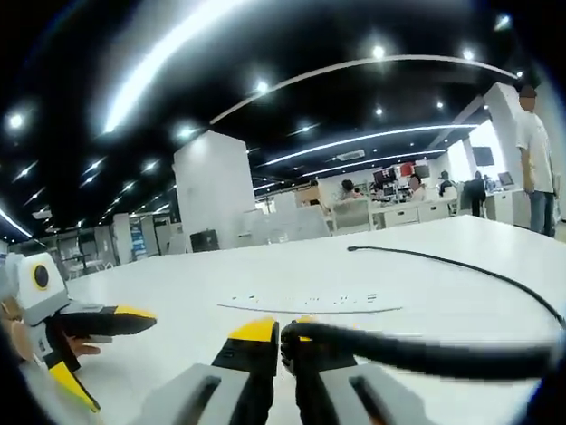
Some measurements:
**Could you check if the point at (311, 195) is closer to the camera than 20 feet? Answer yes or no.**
Yes

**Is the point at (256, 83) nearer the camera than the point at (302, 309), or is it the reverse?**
That's the point at (302, 309).

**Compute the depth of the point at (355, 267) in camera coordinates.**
It's 1.2 feet away.

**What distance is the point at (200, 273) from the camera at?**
That's 1.9 feet.

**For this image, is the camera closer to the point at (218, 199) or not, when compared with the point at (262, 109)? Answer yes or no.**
Yes

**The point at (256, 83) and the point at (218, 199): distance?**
Somewhere around 6.2 feet.

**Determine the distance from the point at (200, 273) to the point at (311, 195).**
Approximately 8.5 feet.

